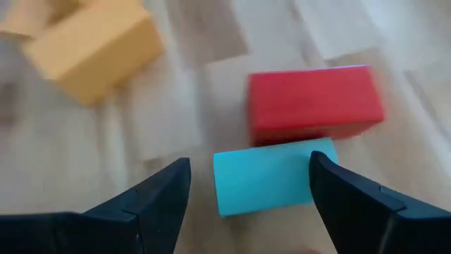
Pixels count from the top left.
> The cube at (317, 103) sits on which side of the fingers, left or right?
From what I can see, right.
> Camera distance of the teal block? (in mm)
The depth is 100 mm.
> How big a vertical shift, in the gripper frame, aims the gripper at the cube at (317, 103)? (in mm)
Approximately 32 mm up.
